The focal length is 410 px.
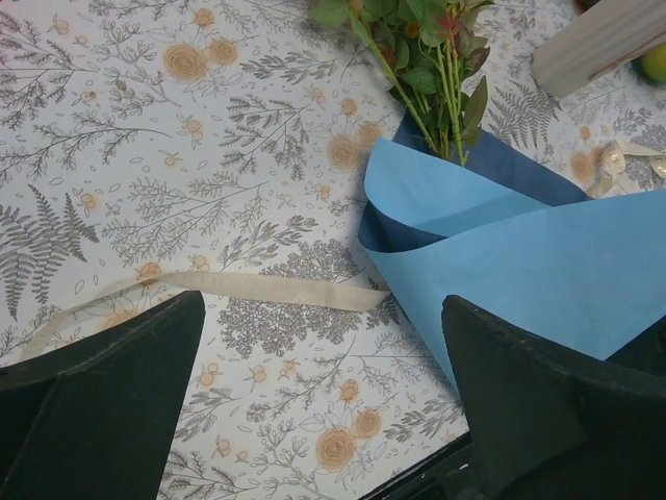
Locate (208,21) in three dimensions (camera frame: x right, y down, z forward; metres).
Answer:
(-0.118, -0.237, 0.412)

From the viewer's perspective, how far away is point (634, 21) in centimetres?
44.3

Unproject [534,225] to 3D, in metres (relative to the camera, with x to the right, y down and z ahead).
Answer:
(0.199, -0.027, 0.385)

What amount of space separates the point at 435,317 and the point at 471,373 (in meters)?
0.282

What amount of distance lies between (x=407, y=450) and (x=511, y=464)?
0.363 m

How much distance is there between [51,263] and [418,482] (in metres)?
0.408

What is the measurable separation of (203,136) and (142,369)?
1.093 feet

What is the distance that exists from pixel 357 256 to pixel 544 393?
13.87 inches

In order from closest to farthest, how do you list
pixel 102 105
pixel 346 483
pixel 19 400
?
pixel 19 400
pixel 102 105
pixel 346 483

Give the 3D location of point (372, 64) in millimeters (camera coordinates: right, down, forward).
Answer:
(55, -221, 473)

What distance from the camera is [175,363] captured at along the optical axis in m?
0.124

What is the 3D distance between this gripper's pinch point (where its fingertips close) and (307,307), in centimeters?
25.9

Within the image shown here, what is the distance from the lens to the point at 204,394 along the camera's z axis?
362 mm

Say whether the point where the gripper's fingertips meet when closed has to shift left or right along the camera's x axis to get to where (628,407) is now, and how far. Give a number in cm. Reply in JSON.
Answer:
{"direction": "right", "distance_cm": 4.5}

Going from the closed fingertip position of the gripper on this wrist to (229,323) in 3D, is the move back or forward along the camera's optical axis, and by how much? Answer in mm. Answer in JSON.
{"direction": "forward", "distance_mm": 228}

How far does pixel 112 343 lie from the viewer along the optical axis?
0.094 meters

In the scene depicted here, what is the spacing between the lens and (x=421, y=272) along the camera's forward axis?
38.3 centimetres

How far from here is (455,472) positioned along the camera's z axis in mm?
440

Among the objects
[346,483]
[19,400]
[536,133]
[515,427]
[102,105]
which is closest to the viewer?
[19,400]

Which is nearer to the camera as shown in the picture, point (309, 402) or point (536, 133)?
point (309, 402)

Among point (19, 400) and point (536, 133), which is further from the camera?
point (536, 133)

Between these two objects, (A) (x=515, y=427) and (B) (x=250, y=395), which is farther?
(B) (x=250, y=395)

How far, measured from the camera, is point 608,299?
41.6 cm

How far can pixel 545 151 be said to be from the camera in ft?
1.809

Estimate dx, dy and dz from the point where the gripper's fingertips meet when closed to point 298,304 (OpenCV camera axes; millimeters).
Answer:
(-25, 32, 253)

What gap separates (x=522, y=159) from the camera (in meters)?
0.513

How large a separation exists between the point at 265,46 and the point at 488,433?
43.2 cm
